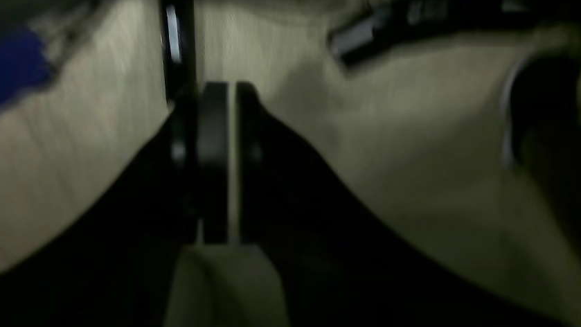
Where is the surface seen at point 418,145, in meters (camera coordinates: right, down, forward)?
(0.238, -0.037, 0.746)

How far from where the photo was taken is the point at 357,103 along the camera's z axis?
2.304 feet

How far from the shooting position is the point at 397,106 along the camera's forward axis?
701 millimetres

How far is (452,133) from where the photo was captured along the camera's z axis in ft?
2.387

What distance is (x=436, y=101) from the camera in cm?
69.2

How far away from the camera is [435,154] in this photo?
0.756 metres

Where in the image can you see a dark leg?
(176,21)

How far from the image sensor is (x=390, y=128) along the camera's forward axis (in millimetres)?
729

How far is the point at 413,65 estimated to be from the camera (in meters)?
0.655

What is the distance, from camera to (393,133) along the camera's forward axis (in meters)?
0.735
